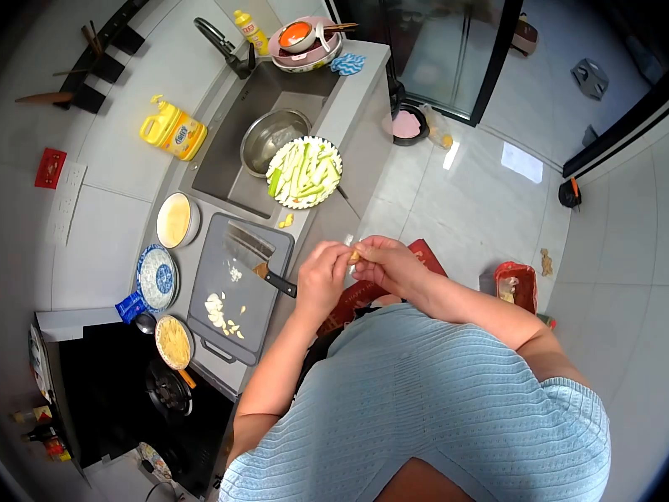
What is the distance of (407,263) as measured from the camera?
0.351 metres

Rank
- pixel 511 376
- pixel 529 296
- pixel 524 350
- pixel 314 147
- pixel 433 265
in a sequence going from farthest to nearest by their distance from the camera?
pixel 433 265 → pixel 529 296 → pixel 314 147 → pixel 524 350 → pixel 511 376

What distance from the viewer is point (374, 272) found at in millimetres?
415

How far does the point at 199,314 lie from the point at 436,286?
26.66 inches

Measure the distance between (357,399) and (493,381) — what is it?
14.2cm

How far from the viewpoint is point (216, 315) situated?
67.3cm

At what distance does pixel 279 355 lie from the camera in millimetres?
347

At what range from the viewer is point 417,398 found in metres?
0.213

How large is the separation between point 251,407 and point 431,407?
10.86 inches

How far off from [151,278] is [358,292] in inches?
40.10

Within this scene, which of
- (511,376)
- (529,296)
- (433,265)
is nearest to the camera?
(511,376)

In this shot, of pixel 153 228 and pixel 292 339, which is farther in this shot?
pixel 153 228

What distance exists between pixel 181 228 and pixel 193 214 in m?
0.086

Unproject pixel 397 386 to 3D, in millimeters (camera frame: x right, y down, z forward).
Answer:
(68, 141, 237)

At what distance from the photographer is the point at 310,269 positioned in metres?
0.349

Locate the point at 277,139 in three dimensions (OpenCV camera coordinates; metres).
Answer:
(-0.209, -0.417, 0.876)

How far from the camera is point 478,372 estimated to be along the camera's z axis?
208mm

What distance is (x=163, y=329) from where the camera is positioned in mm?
700

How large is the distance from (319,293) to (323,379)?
11.7 centimetres

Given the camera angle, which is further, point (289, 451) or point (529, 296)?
point (529, 296)

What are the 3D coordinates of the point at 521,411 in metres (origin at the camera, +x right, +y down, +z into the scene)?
(0.164, 0.136, 0.144)

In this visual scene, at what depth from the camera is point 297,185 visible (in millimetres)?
603

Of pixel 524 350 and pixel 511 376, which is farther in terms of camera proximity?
pixel 524 350
